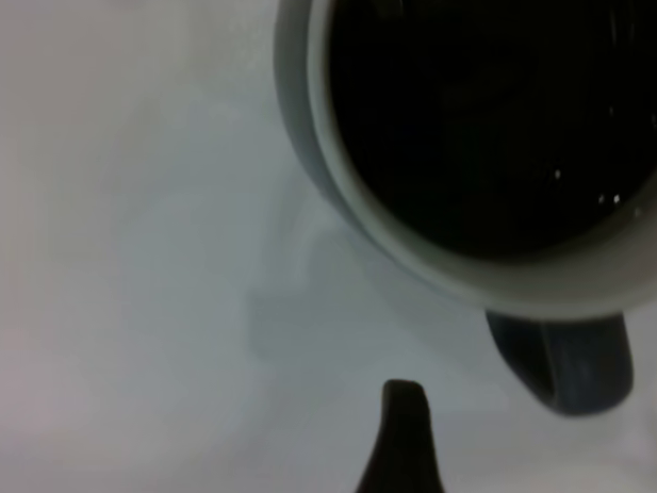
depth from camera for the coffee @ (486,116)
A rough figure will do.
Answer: 21 cm
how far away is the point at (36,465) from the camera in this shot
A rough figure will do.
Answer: 23 cm
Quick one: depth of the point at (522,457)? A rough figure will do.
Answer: 24 cm
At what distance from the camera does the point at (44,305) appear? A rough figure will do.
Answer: 21 cm
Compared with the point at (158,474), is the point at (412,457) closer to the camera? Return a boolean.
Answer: true
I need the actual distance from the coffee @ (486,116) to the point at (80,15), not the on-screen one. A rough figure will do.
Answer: 13 cm
